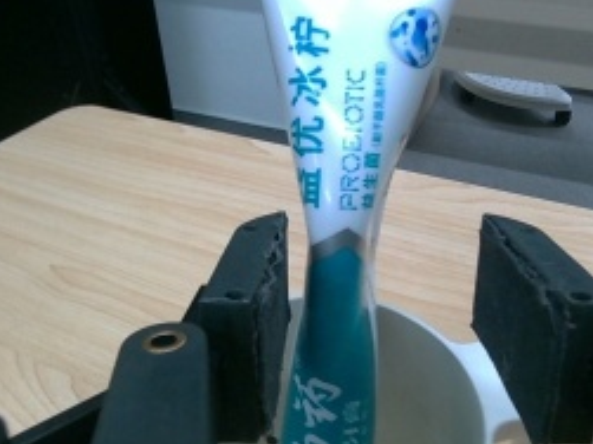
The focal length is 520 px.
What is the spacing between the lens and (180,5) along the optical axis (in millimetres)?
1558

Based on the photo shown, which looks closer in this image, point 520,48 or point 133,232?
point 133,232

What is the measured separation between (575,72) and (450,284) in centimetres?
115.6

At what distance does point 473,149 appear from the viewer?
1645mm

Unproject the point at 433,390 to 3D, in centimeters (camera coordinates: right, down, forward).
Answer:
(3.6, 4.4, 13.2)

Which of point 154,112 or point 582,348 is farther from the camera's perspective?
point 154,112

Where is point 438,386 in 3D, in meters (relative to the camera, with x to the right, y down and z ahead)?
(0.037, 0.043, 0.130)

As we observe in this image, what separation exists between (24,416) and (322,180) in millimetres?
215

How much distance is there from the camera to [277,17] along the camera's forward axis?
84 mm

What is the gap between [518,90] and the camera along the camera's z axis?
175.6 centimetres

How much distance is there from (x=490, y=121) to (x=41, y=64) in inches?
56.33

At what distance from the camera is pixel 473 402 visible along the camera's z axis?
11.7 centimetres

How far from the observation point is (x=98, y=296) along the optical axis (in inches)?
11.55

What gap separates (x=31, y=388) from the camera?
24.7cm

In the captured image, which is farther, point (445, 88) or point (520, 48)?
point (445, 88)

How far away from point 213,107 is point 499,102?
3.315 feet

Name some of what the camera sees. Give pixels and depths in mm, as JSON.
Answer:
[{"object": "wooden counter", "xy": [17, 246], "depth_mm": 332}, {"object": "white cup", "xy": [431, 412], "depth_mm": 133}, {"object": "toothpaste tube", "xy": [348, 164], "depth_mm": 85}]

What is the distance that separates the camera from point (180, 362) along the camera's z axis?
0.208 feet
